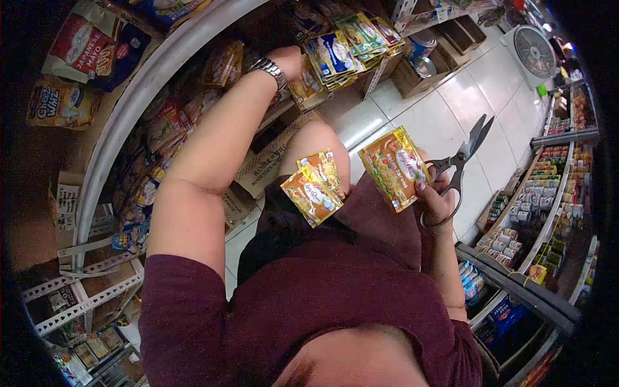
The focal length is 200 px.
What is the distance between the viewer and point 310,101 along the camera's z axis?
1.417ft

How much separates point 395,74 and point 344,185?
2.581 feet

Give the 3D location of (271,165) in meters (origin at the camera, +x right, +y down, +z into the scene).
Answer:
(-0.094, -0.071, 0.568)

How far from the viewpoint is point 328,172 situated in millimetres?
395

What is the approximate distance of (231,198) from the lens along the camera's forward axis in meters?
0.658

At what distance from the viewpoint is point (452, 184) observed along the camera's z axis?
216 millimetres

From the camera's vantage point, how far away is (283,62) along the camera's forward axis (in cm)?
27.3

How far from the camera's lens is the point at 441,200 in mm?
230

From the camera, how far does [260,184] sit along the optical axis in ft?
1.905

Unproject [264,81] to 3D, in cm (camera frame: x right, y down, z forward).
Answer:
(-5.6, -15.3, 24.4)

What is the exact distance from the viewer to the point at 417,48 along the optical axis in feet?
1.840

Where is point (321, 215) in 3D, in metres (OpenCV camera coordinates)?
(0.034, 0.049, 0.378)

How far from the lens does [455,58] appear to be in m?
0.864

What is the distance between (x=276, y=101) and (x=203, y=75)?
175 millimetres
